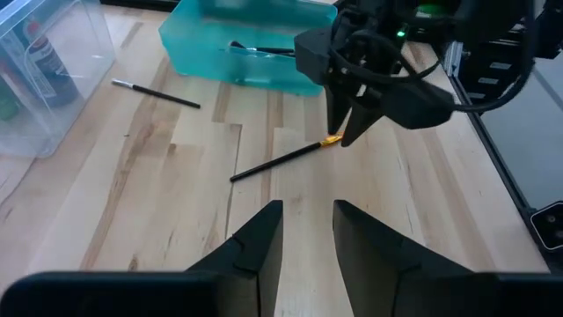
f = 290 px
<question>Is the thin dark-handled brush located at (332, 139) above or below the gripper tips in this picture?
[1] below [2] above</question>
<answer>[2] above</answer>
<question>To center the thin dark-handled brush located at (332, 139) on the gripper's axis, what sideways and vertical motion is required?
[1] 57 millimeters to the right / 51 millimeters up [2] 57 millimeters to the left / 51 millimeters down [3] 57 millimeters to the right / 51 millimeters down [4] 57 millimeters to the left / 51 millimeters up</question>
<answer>[3] 57 millimeters to the right / 51 millimeters down</answer>
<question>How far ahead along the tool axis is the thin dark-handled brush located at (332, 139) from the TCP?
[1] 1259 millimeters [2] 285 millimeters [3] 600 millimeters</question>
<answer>[2] 285 millimeters</answer>
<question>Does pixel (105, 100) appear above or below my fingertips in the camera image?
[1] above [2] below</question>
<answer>[1] above</answer>
